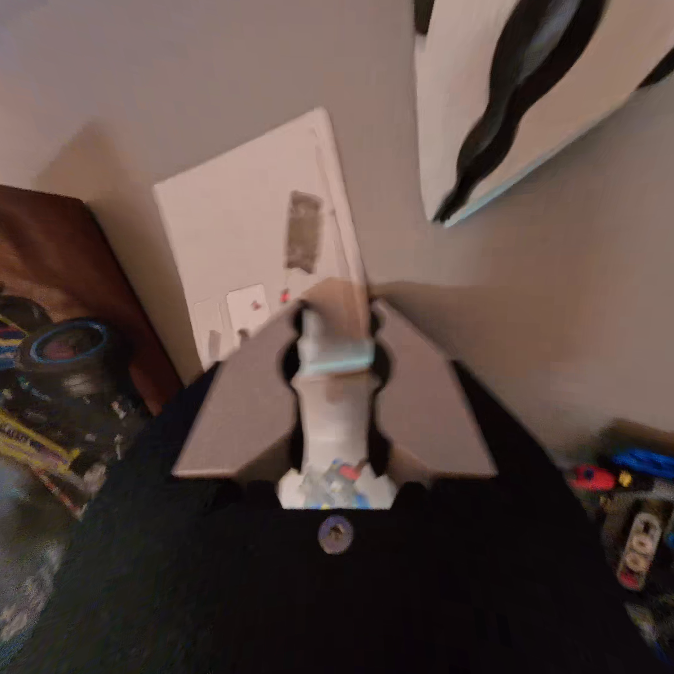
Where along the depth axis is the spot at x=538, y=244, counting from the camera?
Roughly 12.6 cm
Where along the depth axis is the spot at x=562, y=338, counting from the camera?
Roughly 13.2 cm
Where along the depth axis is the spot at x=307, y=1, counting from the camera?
Roughly 12.7 cm
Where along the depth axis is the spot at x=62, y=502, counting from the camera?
Roughly 12.7 cm
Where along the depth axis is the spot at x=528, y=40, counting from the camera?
Roughly 10.7 cm
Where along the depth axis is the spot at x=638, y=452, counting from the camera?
Roughly 11.8 cm
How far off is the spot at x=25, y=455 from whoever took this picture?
Roughly 12.2 cm
